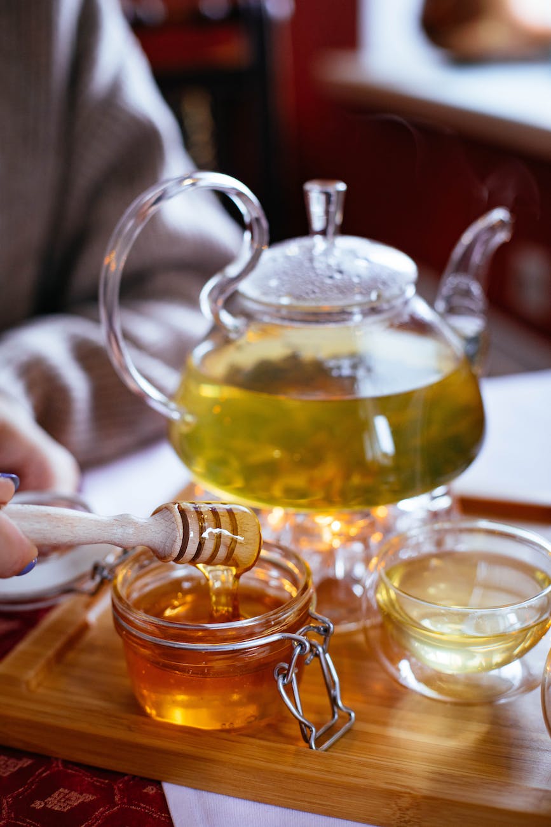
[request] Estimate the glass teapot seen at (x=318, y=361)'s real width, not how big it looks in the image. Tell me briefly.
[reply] 0.146 metres, roughly.
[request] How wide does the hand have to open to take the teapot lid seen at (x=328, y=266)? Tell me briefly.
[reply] Around 0.080 metres across.
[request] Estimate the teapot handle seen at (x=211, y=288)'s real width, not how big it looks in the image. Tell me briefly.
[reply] The teapot handle seen at (x=211, y=288): about 0.069 metres.
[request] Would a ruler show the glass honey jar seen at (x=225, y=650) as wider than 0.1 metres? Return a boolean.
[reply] False
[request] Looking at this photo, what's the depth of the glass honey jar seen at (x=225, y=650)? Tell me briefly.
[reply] Maybe 0.517 metres.
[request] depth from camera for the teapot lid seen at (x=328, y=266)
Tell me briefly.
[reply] 0.631 metres, roughly.
